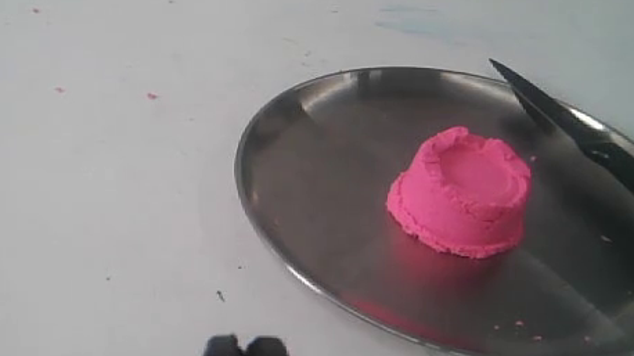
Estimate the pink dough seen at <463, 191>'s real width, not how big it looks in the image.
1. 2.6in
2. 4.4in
1. 2.6in
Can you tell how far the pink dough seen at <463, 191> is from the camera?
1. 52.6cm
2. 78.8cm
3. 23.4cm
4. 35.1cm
4. 35.1cm
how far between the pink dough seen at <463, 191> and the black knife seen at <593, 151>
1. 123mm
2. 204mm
1. 123mm
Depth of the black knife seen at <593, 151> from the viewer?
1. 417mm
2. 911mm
1. 417mm
